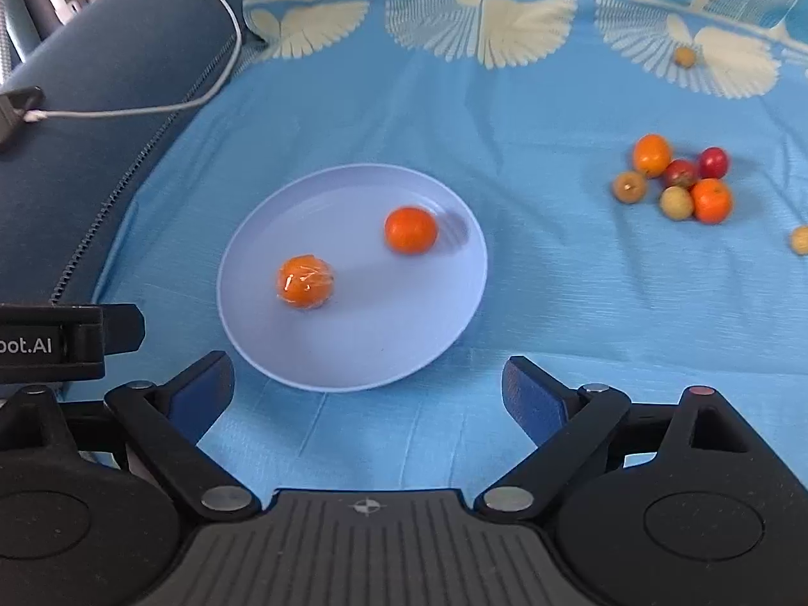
Perspective aside, which is smaller, the bare orange at 410,229 or the pale blue plate at 373,363?
bare orange

With the bare orange at 410,229 as the fixed target, is the pale blue plate at 373,363 moved down or up in the image?
up

